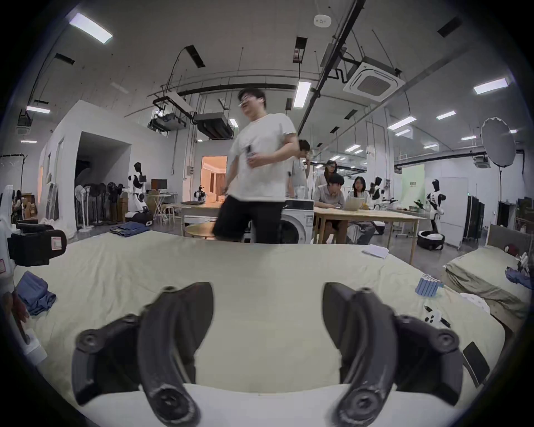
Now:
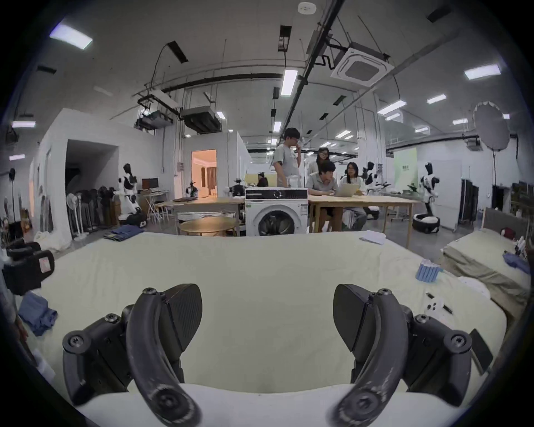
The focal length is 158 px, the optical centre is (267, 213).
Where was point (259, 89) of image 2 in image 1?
[272, 99]
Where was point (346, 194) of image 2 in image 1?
[352, 207]
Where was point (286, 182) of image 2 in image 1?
[293, 192]
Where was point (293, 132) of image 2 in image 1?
[303, 144]
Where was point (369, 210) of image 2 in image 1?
[374, 225]
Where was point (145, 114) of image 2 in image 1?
[159, 115]
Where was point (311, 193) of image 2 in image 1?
[317, 205]
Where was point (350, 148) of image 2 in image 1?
[359, 162]
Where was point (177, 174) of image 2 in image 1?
[186, 177]
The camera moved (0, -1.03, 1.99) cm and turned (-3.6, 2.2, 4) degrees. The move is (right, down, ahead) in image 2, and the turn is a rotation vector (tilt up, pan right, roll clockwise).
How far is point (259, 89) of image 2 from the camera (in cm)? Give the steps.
Same point in image 1: (272, 99)
Lens distortion: too large to triangulate
Estimated depth ≈ 553.0 cm
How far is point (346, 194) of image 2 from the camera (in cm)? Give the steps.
Same point in image 1: (352, 207)
Lens distortion: too large to triangulate
Estimated depth ≈ 182.8 cm
